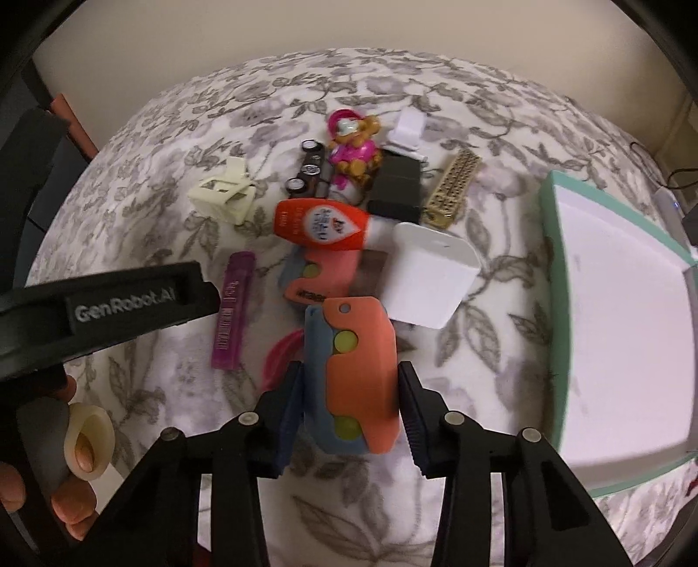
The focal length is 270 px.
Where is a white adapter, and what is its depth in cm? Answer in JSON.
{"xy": [430, 275], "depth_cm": 11.6}
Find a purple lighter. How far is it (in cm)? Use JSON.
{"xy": [231, 310], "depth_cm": 15.7}
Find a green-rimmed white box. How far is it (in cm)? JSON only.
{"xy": [556, 264], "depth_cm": 13.6}
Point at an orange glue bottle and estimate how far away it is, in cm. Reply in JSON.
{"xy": [323, 225], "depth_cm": 13.6}
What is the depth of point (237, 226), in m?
0.20
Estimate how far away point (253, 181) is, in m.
0.21
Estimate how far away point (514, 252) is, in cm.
16.0
